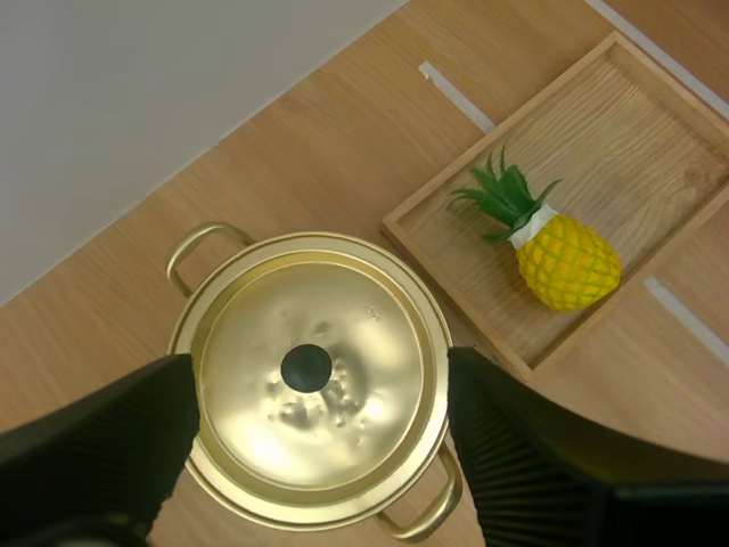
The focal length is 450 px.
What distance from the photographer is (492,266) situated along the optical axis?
34.0 centimetres

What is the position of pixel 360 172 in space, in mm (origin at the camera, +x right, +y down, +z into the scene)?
(-10, -82, 364)

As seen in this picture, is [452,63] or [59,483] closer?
[59,483]

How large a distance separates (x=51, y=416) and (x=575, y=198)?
0.36 meters

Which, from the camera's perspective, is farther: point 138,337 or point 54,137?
point 138,337

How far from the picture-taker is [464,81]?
38.3 centimetres

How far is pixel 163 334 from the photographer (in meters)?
0.34

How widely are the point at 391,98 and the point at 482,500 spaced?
34.9 centimetres

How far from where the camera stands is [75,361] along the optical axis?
0.33m

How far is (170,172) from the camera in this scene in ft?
1.17

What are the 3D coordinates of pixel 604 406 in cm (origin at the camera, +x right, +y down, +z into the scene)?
(17.1, 9.9, 32.5)

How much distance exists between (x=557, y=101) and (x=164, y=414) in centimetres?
37.8

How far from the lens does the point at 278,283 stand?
0.896 ft

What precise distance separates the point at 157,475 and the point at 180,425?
0.045ft

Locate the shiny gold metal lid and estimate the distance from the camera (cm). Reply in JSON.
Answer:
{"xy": [354, 309], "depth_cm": 26.9}

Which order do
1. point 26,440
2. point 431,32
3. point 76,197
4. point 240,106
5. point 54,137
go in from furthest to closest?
1. point 431,32
2. point 240,106
3. point 76,197
4. point 54,137
5. point 26,440

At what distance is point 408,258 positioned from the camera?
1.099 ft

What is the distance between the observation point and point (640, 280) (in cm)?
32.2
